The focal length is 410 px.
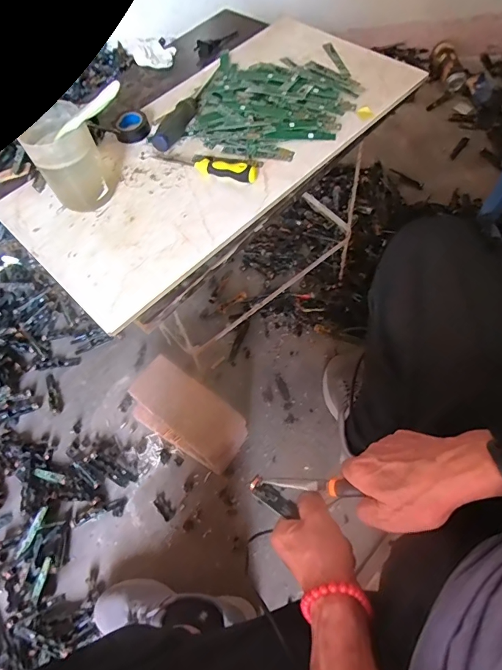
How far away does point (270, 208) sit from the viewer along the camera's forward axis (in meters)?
0.52

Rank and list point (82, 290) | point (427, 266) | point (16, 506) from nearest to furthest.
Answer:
point (427, 266) < point (82, 290) < point (16, 506)

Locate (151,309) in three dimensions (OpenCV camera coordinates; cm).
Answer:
(-11.1, -2.8, 46.2)

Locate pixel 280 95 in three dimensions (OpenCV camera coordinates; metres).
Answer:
(0.042, -0.336, 0.579)

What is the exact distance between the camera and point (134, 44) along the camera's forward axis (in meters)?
1.29

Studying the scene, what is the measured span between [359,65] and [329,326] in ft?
1.58

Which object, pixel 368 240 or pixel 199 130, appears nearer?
pixel 199 130

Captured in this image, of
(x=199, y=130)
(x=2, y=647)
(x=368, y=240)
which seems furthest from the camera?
(x=368, y=240)

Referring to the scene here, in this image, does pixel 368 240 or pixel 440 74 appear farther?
pixel 440 74

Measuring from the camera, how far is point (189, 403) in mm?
765

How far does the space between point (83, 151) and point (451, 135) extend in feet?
3.24

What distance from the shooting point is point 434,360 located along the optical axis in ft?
1.39

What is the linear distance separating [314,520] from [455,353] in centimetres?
21.4

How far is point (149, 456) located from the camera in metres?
0.81

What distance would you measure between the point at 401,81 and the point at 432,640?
2.141 feet

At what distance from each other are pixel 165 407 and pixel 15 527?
1.174ft

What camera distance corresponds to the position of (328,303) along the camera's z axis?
3.015ft

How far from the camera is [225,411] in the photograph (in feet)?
2.49

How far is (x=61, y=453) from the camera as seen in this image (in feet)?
2.70

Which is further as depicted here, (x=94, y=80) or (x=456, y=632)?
(x=94, y=80)

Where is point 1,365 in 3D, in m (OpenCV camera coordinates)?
(-0.537, 0.066, 0.886)

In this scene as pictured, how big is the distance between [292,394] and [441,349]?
459 mm

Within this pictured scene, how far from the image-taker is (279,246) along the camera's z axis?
39.91 inches
